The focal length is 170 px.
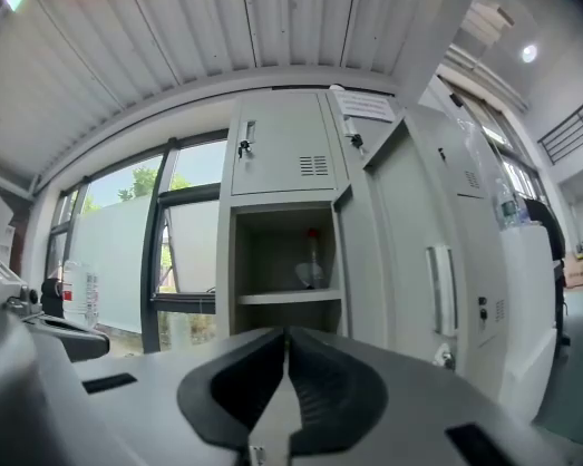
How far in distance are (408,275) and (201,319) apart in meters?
1.405

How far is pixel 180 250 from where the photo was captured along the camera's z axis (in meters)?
1.226

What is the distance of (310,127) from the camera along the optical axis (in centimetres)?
45.6

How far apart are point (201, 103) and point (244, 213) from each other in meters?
1.456

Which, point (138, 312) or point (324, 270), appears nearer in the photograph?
point (324, 270)

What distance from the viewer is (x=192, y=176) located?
1.367 metres

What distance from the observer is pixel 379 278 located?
0.712 ft

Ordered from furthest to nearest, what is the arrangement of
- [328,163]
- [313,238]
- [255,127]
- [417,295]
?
[313,238] > [255,127] > [328,163] > [417,295]

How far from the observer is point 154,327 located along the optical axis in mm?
959

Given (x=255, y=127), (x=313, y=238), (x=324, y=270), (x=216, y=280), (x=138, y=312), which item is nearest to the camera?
(x=216, y=280)

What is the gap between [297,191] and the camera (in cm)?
39.5

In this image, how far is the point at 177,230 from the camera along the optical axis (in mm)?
1249

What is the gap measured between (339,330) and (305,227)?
0.370 meters

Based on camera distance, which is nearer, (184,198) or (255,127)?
(255,127)

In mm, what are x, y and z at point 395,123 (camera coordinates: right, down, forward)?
(130, -139, 174)

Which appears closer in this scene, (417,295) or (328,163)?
(417,295)

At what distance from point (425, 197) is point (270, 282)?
624 millimetres

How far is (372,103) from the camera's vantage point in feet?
1.627

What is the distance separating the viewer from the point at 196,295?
102.0cm

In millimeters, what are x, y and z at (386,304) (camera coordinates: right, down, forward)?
(130, 96, 201)

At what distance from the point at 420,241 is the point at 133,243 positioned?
1842 millimetres

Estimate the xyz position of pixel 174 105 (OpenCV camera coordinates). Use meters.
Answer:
(-1.034, -1.173, 1.137)

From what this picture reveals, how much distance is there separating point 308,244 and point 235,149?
44.5 centimetres
